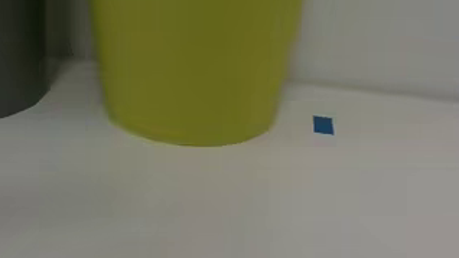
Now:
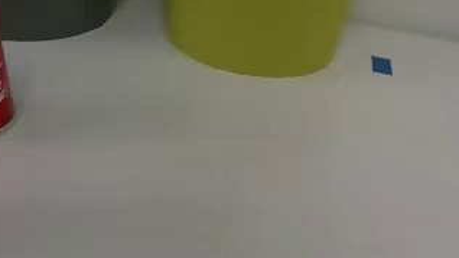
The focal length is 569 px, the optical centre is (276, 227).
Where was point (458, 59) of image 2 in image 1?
[399, 113]
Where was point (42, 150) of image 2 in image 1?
out of view
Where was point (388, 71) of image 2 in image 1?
[330, 130]
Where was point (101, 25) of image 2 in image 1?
[36, 103]
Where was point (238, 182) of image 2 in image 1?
out of view
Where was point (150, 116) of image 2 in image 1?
[87, 196]
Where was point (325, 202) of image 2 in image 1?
out of view
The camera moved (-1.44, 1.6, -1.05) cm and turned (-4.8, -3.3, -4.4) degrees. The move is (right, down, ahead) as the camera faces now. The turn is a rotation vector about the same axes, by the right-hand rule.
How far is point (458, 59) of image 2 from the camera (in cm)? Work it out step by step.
In image 1: (399, 113)
Lens distortion: small
Without the rotation = (399, 113) rotated by (4.8, 3.3, 4.4) degrees = (447, 72)
Parallax in y = 72 - 59 = 13 px
Pixels from centre = 72 - 227 = -155 px
Depth = (focal length * move down - pixels from centre * move ahead) / parallax = (569 * 1.6 - (-155) * (-1.05)) / 13 = (910.4 - 162.75) / 13 = 747.65 / 13 = 57.5 cm
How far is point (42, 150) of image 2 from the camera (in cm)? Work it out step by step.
In image 1: out of view, so can't triangulate
Depth ≈ 35.0 cm
